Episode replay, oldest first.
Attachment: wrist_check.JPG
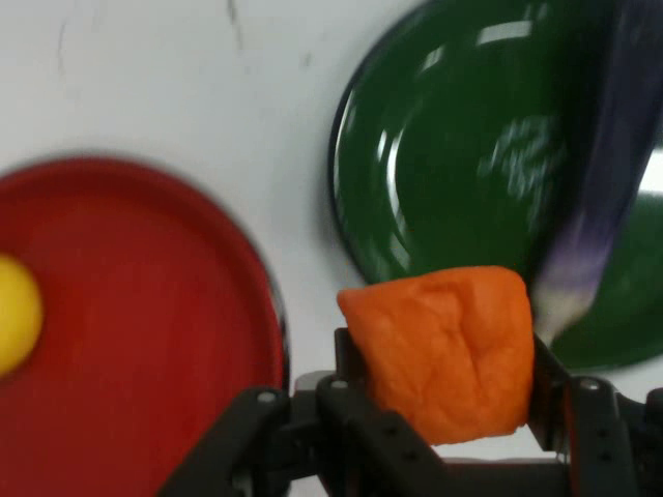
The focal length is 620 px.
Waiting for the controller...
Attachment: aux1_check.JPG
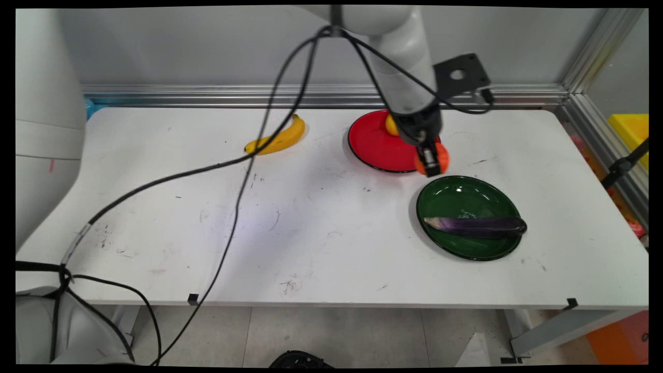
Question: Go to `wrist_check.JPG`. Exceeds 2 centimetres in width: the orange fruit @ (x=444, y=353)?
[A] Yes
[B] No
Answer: [A]

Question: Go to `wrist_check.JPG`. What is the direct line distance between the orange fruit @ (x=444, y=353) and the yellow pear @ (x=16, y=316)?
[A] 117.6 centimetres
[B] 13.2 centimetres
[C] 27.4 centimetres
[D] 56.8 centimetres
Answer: [C]

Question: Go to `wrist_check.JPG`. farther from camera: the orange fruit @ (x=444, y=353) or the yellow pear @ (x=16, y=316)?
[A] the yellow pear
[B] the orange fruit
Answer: [A]

